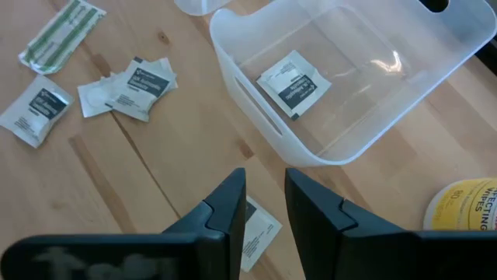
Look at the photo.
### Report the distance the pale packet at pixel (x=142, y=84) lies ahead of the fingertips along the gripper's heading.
15.0 cm

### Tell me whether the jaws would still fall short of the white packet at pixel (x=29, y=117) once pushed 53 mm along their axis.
Yes

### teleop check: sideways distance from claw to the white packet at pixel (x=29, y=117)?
Left by 21.0 cm

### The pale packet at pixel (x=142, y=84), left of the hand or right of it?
Left

